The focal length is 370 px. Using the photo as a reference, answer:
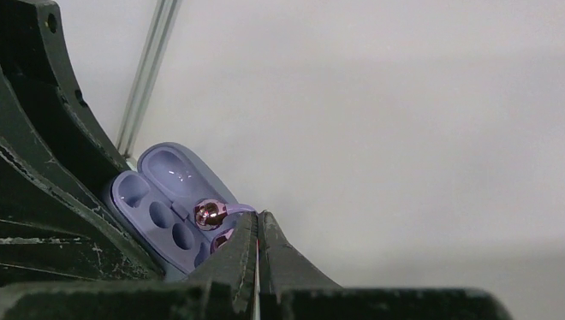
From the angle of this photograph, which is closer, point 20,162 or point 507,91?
point 20,162

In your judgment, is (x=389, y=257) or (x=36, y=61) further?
(x=389, y=257)

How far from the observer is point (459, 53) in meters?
0.508

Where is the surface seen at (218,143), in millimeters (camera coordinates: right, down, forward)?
(-128, -33, 732)

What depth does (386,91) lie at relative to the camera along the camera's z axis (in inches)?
21.98

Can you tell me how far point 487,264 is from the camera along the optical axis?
20.34 inches

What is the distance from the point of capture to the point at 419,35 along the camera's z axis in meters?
0.529

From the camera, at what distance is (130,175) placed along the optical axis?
151 mm

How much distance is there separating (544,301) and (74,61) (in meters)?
0.836

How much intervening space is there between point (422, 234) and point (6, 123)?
54.9 centimetres

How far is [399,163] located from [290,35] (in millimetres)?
274

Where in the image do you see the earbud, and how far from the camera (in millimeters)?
[210, 214], 148 millimeters

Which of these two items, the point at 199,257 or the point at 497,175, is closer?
the point at 199,257

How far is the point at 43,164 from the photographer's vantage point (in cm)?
11.9

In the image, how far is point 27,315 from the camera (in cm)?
3.1

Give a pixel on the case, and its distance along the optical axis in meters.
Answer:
[154, 197], 0.155 meters

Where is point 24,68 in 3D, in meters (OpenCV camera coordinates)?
(-0.097, -0.035, 0.133)

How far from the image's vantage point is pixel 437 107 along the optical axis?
52.7 cm

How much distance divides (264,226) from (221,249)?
0.087 ft
